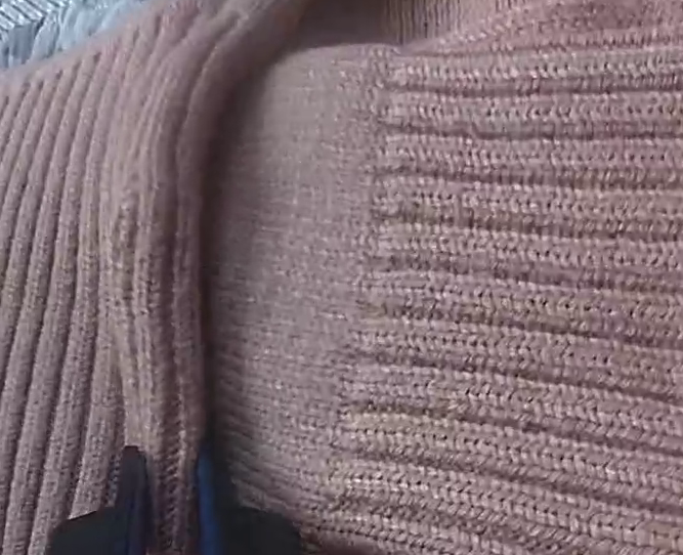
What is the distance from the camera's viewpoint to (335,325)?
0.345 feet

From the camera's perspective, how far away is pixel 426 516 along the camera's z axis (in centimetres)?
8.8

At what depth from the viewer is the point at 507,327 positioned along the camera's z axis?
0.092 metres

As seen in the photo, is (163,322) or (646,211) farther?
(163,322)

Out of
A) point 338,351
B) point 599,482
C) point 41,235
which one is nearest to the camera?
point 599,482

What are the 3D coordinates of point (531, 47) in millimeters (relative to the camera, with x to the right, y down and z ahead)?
(36, -40, 104)

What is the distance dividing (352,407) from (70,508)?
2.47 inches

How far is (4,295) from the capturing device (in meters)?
0.136

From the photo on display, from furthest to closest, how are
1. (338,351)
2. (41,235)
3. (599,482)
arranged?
(41,235) → (338,351) → (599,482)

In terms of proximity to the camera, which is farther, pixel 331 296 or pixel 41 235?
pixel 41 235

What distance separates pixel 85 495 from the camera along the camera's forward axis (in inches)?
4.39

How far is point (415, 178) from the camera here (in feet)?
0.347

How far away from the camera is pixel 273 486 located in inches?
4.01

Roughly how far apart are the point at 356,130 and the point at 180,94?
3.9 cm

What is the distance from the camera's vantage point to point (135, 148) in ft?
0.408

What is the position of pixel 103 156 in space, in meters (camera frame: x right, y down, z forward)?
(-0.053, -0.028, 0.134)

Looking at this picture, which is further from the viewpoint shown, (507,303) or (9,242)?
(9,242)

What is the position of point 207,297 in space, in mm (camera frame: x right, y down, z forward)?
(-26, 4, 118)

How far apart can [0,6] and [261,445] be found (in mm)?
250

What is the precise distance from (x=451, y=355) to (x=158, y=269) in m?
0.056

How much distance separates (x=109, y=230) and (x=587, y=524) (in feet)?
0.339

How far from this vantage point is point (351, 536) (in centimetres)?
9.4

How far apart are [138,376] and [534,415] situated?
0.070 metres
